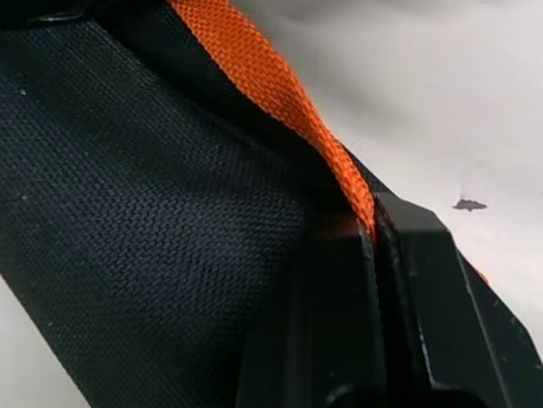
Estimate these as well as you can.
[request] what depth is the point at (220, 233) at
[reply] 0.093 metres
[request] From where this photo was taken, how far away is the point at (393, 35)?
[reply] 0.139 metres
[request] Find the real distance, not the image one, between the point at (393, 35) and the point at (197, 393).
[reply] 0.100 metres
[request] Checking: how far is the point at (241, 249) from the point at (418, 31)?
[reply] 0.083 metres
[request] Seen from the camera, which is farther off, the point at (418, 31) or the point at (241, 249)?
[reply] the point at (418, 31)
